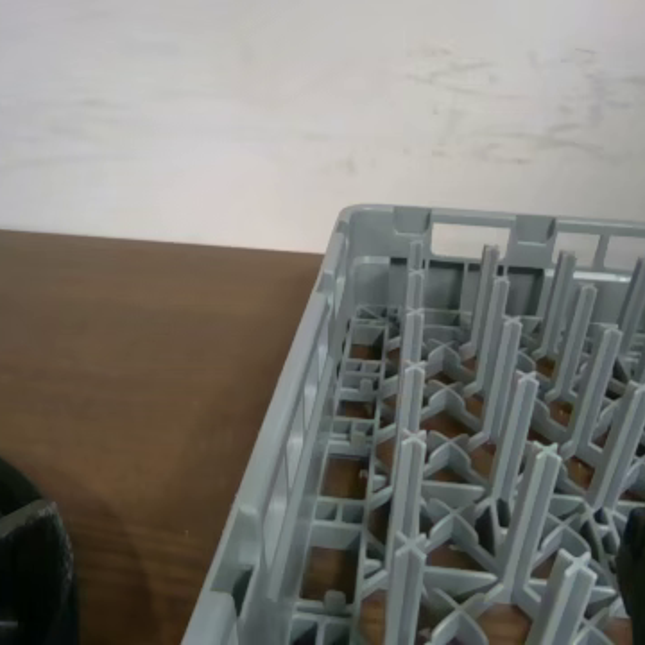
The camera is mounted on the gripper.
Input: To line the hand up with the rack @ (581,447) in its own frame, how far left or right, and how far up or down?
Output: 5.7 inches to the right, 5.8 inches down
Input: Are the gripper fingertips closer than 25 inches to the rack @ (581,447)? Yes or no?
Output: yes
